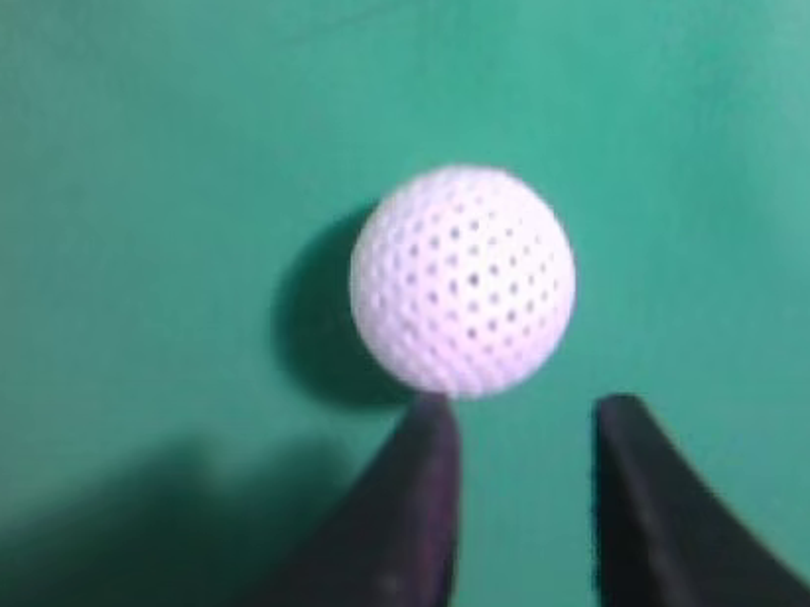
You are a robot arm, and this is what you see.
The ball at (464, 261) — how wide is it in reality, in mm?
It measures about 39mm.
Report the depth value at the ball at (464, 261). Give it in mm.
157mm or so.
